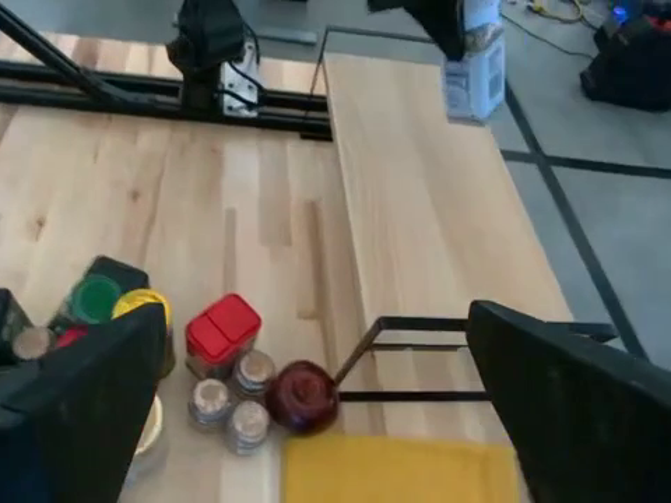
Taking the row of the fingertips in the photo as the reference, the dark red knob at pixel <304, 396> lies below it.
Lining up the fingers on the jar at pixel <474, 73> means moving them 6.3 inches right and 2.4 inches up.
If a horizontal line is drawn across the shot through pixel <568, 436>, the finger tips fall above it.
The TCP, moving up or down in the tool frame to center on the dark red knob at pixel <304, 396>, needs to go 8.3 inches down.
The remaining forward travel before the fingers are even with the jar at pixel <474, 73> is 12.7 inches.
